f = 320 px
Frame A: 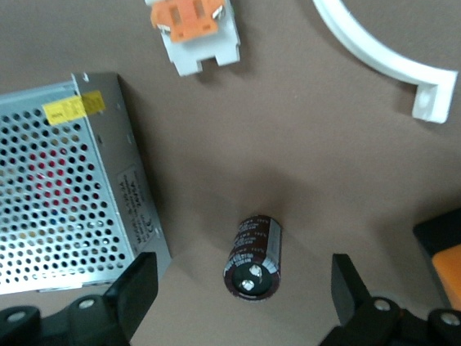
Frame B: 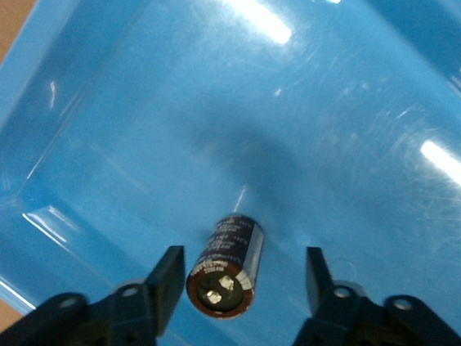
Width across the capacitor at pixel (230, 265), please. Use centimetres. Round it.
3 centimetres
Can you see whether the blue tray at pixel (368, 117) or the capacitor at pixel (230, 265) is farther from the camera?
the blue tray
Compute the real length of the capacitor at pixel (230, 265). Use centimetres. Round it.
5 centimetres
